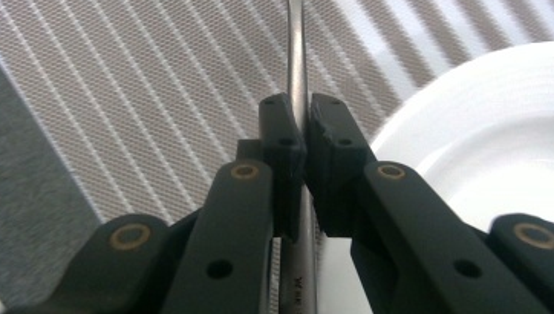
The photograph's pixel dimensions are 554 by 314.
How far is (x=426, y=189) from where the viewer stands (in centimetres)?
7.2

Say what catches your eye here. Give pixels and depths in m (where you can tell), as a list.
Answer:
- metal fork (297, 40)
- striped placemat (144, 86): 0.158 m

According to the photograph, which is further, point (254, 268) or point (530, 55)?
point (530, 55)

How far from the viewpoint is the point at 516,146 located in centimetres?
14.8

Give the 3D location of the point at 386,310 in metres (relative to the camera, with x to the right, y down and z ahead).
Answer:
(0.023, 0.032, 0.069)

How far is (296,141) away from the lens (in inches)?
3.42

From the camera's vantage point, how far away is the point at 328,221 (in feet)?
0.292

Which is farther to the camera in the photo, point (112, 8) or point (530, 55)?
point (112, 8)

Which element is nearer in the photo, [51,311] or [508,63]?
[51,311]

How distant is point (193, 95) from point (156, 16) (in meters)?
0.043

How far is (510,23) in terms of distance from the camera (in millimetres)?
172

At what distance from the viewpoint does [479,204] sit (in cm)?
15.5

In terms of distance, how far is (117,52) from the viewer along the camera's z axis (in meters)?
0.158

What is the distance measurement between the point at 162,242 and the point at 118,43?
5.19 inches

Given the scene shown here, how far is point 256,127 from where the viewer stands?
0.530 ft

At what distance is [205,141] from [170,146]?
0.055ft

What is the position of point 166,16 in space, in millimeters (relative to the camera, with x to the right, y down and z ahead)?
(-54, -69, 161)

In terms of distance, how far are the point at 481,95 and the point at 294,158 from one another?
9.4 cm
